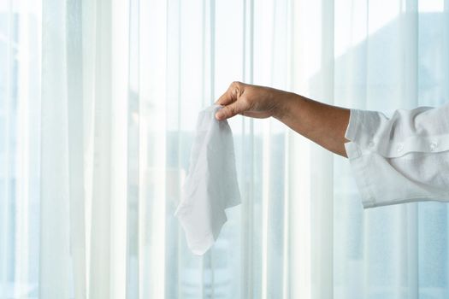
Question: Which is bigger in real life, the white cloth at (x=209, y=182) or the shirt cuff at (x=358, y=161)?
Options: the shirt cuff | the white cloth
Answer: the white cloth

